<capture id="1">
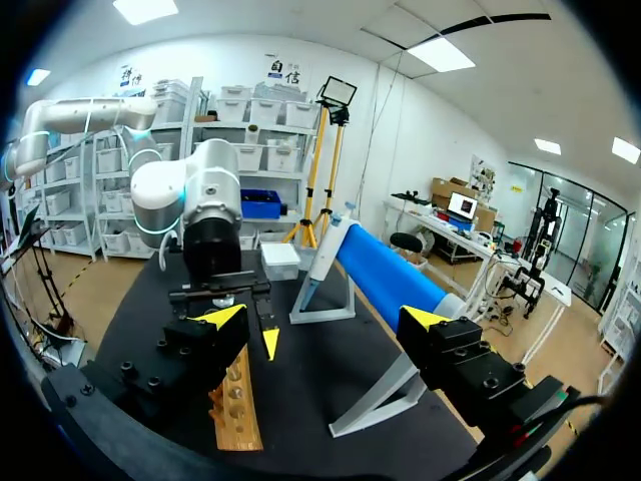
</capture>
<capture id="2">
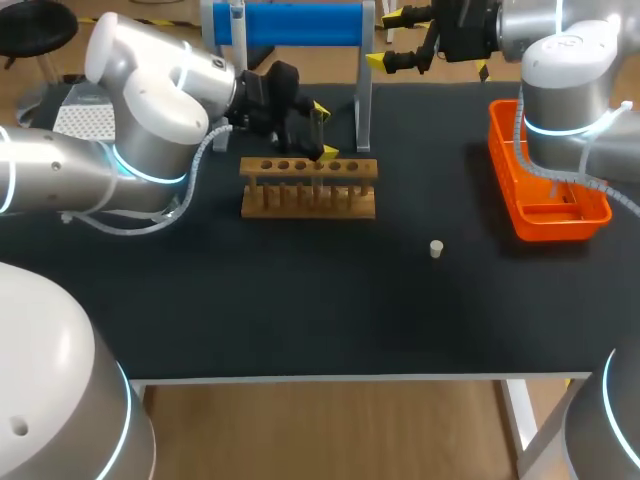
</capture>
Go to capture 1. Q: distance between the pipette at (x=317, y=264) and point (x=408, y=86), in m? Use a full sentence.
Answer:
From the pipette at (x=317, y=264) to point (x=408, y=86) it is 3.2 m.
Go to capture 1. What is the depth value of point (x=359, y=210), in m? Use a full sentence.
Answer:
Point (x=359, y=210) lies at roughly 2.8 m from the camera.
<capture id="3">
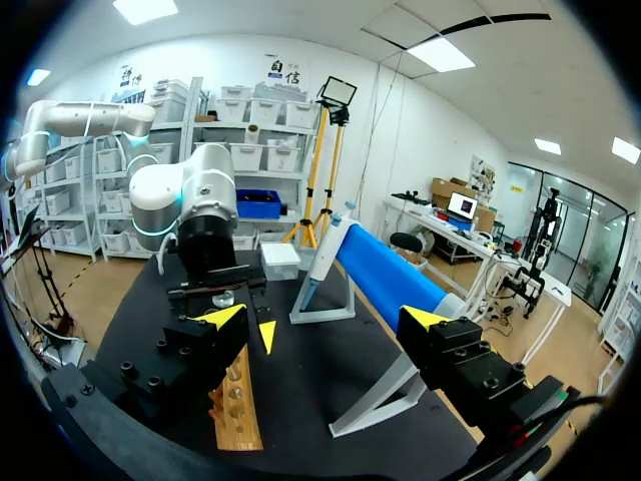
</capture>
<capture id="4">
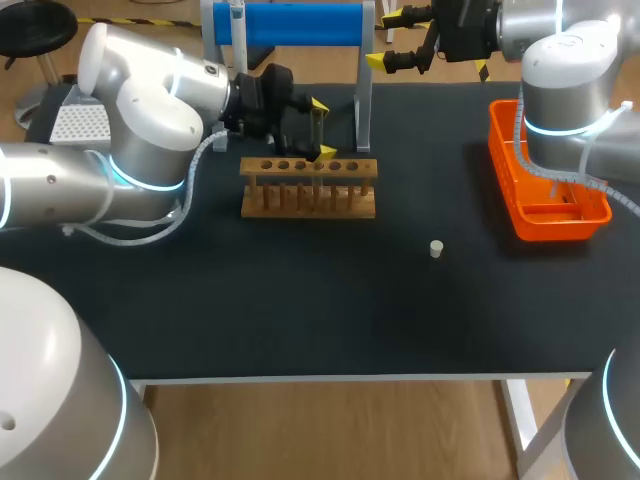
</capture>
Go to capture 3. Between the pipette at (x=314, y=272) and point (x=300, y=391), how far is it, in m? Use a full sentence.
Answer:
Between point (x=300, y=391) and the pipette at (x=314, y=272), the distance is 0.2 m.
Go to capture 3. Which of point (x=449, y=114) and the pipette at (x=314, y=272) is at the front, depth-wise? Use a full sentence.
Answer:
Depth-wise, of point (x=449, y=114) and the pipette at (x=314, y=272), the nearer is the pipette at (x=314, y=272).
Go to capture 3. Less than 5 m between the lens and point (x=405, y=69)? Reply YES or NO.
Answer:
YES.
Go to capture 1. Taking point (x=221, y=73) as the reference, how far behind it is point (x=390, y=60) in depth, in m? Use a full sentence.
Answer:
The depth of point (x=390, y=60) exceeds that of point (x=221, y=73) by 0.3 m.
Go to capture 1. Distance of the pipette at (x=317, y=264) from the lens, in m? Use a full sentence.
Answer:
The distance between the camera and the pipette at (x=317, y=264) comes out to 0.4 m.
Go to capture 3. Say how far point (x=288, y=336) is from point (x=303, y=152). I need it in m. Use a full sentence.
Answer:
The Euclidean distance from point (x=288, y=336) to point (x=303, y=152) measures 2.1 m.
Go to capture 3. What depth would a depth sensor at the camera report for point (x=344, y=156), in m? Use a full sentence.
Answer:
Looking through the camera, point (x=344, y=156) is about 2.5 m away.
